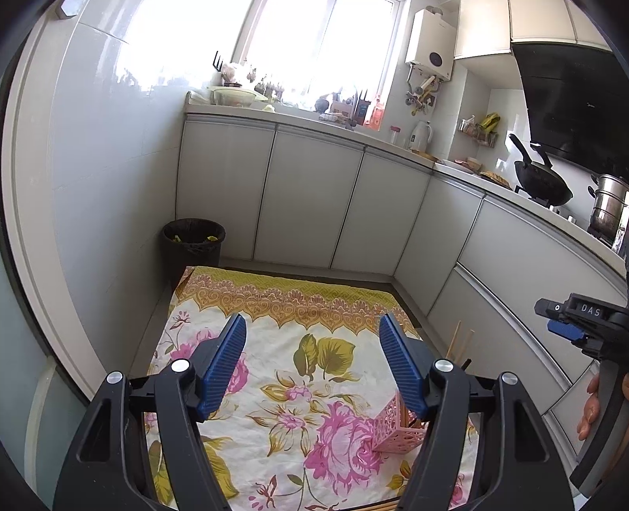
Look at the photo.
lens-to-point at (378, 143) distance = 1.003 meters
the point at (372, 367) z-depth = 0.474 meters
the point at (332, 170) z-depth = 1.039 meters
extra depth of the point at (447, 188) over the black round waste bin seen at (194, 246) = 0.251 meters
farther of the point at (288, 209) and the point at (315, 98) = the point at (315, 98)
the point at (337, 250) z-depth = 1.249 meters
the black round waste bin seen at (194, 246) / the point at (378, 143) distance = 0.882 meters
d(the point at (372, 367), the point at (288, 209)) = 0.799 meters
